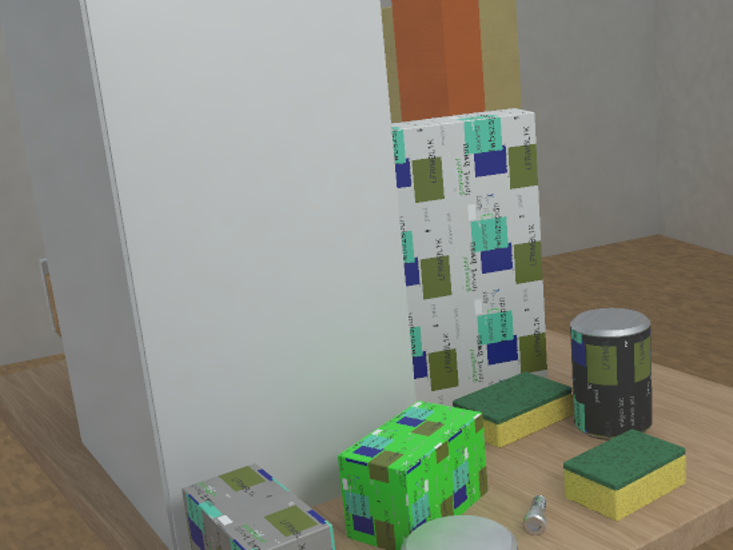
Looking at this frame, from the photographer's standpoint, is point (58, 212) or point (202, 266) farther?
point (58, 212)

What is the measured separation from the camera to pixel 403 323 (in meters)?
0.87

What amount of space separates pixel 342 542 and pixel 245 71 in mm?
382

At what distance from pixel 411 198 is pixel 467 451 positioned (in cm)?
27.0

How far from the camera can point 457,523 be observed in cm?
73.4

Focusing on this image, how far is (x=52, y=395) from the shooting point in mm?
1180

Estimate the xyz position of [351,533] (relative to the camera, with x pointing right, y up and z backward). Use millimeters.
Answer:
(-12, -209, -792)

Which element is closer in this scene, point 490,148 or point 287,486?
point 287,486

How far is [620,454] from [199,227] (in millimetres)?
394

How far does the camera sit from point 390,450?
77.5 centimetres

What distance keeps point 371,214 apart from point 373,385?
5.99 inches

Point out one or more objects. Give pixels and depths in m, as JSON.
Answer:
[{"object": "sponge", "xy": [518, 406], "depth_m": 0.939}, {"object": "bolt", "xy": [536, 517], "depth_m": 0.766}, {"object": "can", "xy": [612, 373], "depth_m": 0.895}]

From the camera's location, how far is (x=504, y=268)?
1.00 meters

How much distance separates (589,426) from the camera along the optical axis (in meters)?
0.92

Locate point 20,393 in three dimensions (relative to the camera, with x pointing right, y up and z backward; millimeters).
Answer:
(-422, -144, -1200)

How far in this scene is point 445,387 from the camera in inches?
40.10

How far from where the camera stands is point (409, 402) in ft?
2.91

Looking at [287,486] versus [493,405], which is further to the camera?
[493,405]
